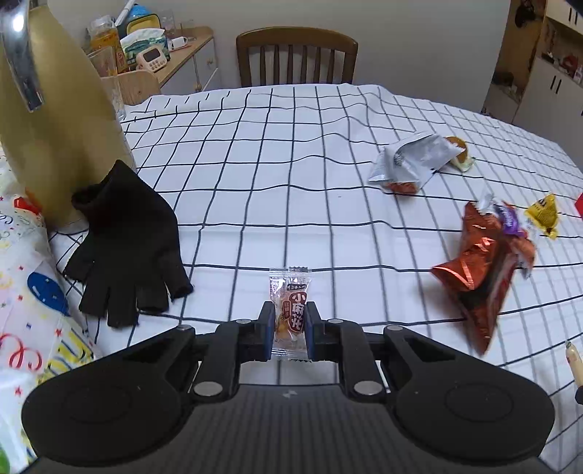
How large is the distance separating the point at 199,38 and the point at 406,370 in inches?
41.79

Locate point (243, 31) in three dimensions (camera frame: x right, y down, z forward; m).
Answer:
(-0.172, -0.798, 0.792)

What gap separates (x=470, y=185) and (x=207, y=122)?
1.216ft

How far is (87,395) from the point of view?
0.044 metres

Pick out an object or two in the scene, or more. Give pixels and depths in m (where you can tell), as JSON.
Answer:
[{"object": "black fingerless glove", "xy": [124, 244], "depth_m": 0.217}, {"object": "small clear snack packet", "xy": [290, 295]}, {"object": "wooden chair", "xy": [297, 38], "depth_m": 0.786}, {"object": "gold jug", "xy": [47, 120]}, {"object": "patterned bag", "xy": [29, 292]}]

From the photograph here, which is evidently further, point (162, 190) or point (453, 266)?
point (162, 190)

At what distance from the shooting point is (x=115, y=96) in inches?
14.79

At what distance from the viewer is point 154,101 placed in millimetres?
408

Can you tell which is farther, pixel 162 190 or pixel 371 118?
pixel 371 118

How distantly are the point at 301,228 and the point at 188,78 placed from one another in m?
0.608

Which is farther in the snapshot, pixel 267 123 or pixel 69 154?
pixel 267 123

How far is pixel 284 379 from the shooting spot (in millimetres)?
165

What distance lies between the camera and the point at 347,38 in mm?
728

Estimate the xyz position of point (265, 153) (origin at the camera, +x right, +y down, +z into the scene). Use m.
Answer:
(-0.027, -0.105, 0.307)

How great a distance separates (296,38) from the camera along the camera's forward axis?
0.788 m

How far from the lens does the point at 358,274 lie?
0.211m

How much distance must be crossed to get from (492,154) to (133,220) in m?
0.502

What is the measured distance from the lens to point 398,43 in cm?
82.0
